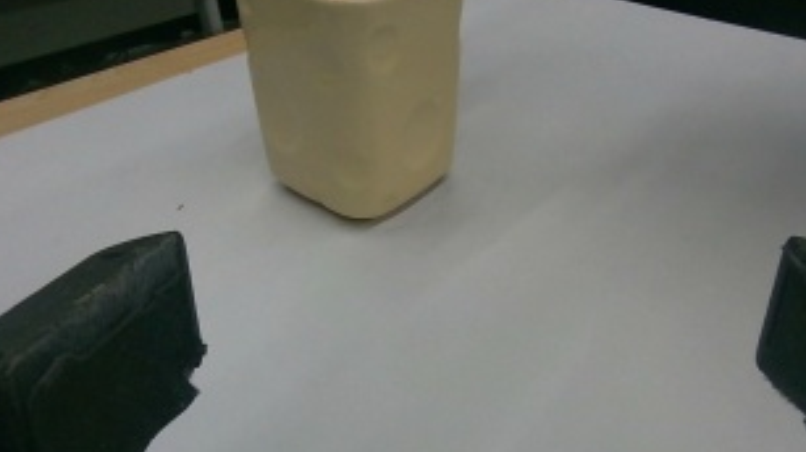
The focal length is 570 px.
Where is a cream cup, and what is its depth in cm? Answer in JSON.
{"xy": [355, 80], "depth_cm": 23.5}
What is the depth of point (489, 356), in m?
0.229
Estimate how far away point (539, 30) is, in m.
0.524
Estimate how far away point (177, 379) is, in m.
0.081
